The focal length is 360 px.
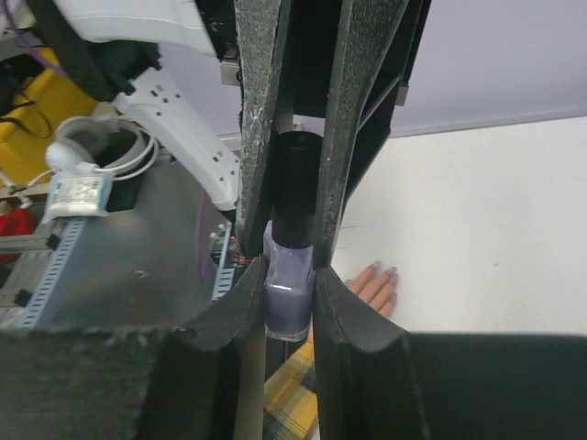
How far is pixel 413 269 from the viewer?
21.43 inches

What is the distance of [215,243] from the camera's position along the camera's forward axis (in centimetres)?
64.8

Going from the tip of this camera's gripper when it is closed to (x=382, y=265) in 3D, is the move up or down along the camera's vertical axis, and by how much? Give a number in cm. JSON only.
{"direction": "down", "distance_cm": 4.6}

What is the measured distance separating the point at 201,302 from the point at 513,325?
1.499ft

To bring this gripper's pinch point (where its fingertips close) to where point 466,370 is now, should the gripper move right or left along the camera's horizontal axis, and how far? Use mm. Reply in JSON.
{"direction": "right", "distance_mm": 17}

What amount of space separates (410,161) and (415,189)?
69 millimetres

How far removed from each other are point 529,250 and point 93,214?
0.777m

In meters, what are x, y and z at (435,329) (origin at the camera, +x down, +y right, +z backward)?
(0.144, 0.192, -0.487)

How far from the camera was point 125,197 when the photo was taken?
74.8 centimetres

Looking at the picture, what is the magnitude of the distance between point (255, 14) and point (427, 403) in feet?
0.320

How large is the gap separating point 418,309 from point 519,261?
165mm

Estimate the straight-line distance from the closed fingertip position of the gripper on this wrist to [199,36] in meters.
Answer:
0.211

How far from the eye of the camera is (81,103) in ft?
7.949

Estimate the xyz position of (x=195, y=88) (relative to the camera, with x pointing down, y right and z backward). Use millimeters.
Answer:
(-280, -203, -733)

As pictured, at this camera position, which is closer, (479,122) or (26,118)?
(479,122)

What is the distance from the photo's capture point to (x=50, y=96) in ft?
7.246

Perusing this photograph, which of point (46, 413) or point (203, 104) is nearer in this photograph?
point (46, 413)

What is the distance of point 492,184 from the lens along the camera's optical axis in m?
0.602

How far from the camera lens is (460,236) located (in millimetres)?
560

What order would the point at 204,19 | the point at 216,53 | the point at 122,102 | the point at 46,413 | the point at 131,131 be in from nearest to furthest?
the point at 46,413 < the point at 204,19 < the point at 216,53 < the point at 122,102 < the point at 131,131

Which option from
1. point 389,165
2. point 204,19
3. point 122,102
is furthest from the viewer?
point 389,165

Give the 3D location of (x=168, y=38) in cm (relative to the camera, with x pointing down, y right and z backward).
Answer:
(-15.4, -10.5, -29.4)

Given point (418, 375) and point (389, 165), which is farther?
point (389, 165)

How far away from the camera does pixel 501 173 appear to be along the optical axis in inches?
24.06

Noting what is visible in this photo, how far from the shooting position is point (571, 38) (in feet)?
2.008

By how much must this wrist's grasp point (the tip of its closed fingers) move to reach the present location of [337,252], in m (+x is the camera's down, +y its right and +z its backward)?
(0.028, 0.073, -0.440)
